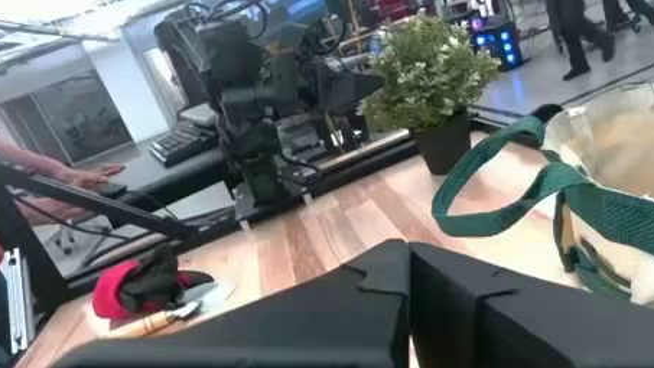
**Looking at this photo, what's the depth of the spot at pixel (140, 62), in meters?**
~4.508 m

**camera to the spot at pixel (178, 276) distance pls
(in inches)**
~23.0 in

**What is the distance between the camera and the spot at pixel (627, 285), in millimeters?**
~175 mm

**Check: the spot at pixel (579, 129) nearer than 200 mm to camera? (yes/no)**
no

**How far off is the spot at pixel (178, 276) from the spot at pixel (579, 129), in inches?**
~18.6 in

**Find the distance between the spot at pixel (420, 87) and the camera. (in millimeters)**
~578 mm

